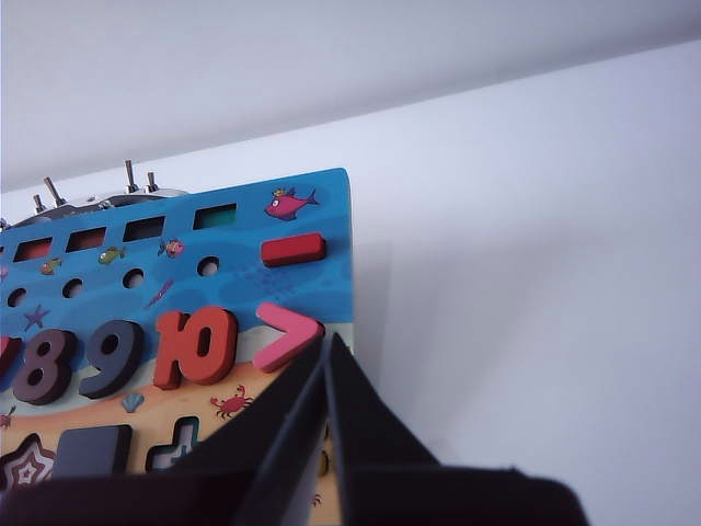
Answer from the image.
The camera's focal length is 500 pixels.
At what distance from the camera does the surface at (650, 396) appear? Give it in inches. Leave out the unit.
8.6
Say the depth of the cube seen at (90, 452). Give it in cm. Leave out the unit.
22.2
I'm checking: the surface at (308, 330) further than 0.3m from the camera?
no
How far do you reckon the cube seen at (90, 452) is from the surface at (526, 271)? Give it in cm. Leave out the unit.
24.2
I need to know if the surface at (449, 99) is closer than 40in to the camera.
yes
